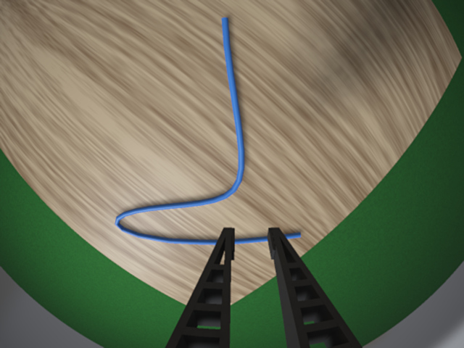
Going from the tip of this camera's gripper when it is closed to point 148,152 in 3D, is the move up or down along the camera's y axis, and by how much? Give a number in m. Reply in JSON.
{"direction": "up", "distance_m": 0.051}

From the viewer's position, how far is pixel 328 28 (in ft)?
0.444

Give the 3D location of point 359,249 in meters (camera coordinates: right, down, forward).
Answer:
(1.056, 0.628, 1.423)

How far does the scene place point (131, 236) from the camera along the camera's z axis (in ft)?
0.683

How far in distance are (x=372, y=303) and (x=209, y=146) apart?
2.865m

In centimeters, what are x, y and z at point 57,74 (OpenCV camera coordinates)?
(-18.0, -10.3, 14.3)

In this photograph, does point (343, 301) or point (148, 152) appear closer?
point (148, 152)

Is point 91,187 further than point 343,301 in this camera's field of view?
No

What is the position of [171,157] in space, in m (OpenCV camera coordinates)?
(-0.054, -0.015, 0.177)

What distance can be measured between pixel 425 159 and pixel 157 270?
188.5 centimetres

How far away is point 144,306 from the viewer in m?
1.692

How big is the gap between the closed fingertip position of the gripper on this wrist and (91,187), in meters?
0.181

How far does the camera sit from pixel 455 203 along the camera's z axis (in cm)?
131.4

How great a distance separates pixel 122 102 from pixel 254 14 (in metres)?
0.135

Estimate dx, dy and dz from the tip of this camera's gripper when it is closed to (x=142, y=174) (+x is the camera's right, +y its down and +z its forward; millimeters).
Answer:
(-94, -31, 74)

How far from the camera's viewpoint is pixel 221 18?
0.135m

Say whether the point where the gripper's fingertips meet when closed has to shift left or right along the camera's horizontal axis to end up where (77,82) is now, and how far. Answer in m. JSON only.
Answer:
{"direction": "left", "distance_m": 0.161}

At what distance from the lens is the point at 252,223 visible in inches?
7.90

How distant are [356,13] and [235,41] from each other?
4.75 inches

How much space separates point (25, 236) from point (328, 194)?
111.87 inches

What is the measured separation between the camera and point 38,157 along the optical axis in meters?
0.175

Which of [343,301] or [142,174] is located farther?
[343,301]

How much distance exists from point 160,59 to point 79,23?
0.356 ft

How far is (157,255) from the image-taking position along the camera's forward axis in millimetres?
218

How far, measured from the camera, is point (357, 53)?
142 mm
